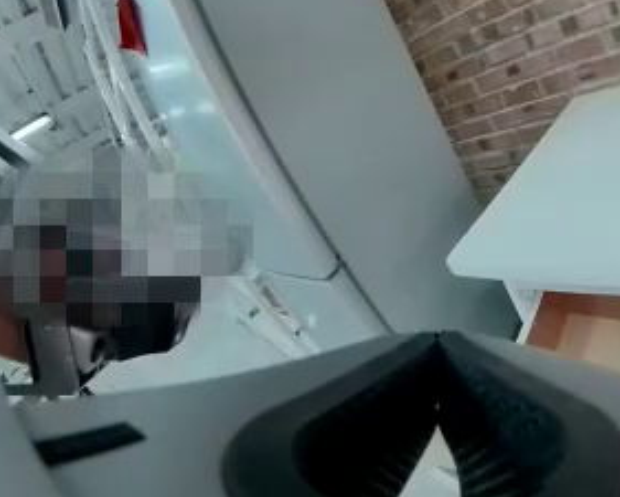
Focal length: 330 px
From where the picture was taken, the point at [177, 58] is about 64.6 cm away.
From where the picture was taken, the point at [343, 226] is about 73.6 cm away.
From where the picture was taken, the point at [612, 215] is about 24.8 cm away.
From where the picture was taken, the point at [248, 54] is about 62.3 cm away.
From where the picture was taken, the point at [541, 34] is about 54.0 cm away.
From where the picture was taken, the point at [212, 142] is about 73.9 cm away.
